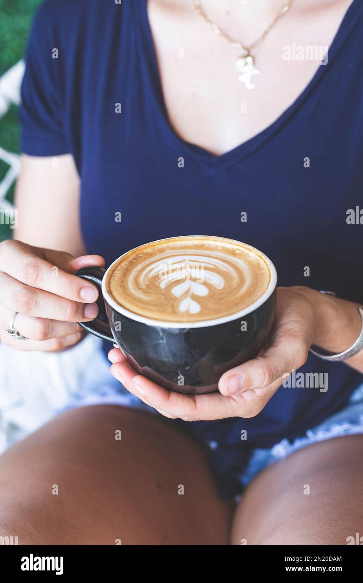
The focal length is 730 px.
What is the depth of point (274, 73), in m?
0.64
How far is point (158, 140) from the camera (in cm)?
64.5
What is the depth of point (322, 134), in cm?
61.5
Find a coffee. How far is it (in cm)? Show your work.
Position in the image: (187, 308)
Endpoints: (80, 321), (274, 303)
Apparent size = sqrt((274 - 80)**2 + (321 - 303)**2) = 195 px
Actual size ~ 12.5 cm
Depth = focal length * actual size / apparent size = 730 * 12.5 / 195 = 46.8 cm
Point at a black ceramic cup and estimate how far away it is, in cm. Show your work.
Position in the image: (183, 340)
Endpoints: (80, 323), (267, 340)
Apparent size = sqrt((267 - 80)**2 + (340 - 323)**2) = 188 px
Actual size ~ 11.8 cm
Depth = focal length * actual size / apparent size = 730 * 11.8 / 188 = 45.8 cm
